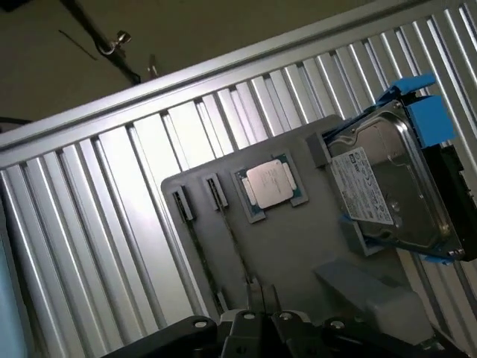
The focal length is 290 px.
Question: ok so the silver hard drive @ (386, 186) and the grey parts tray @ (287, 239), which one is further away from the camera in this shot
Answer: the grey parts tray

